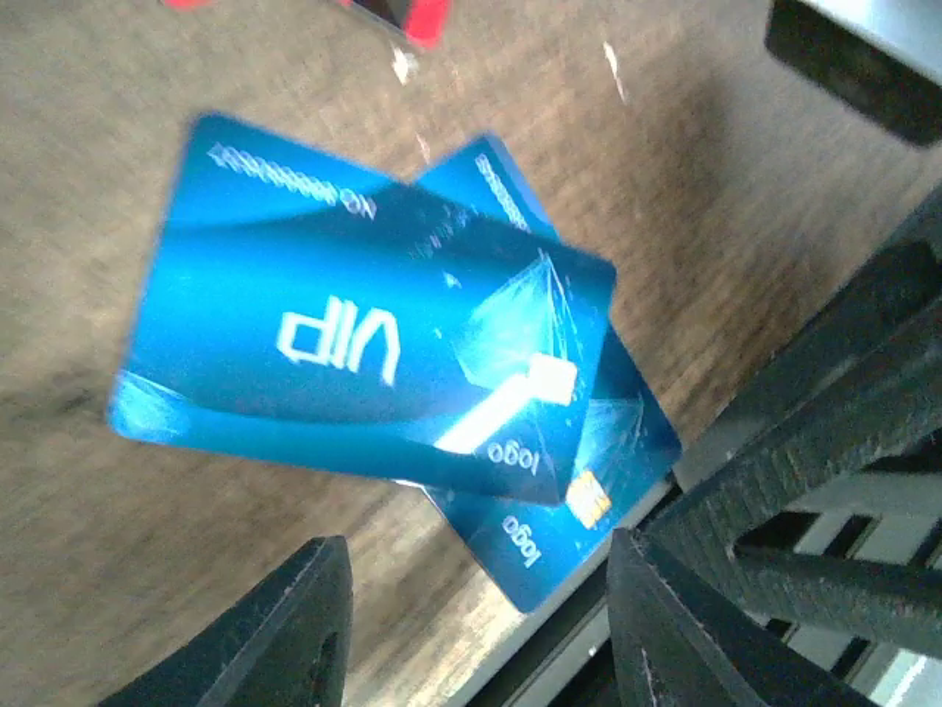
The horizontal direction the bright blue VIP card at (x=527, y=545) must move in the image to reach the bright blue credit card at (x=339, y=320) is left.
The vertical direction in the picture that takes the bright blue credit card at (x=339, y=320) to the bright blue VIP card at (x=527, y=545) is down.
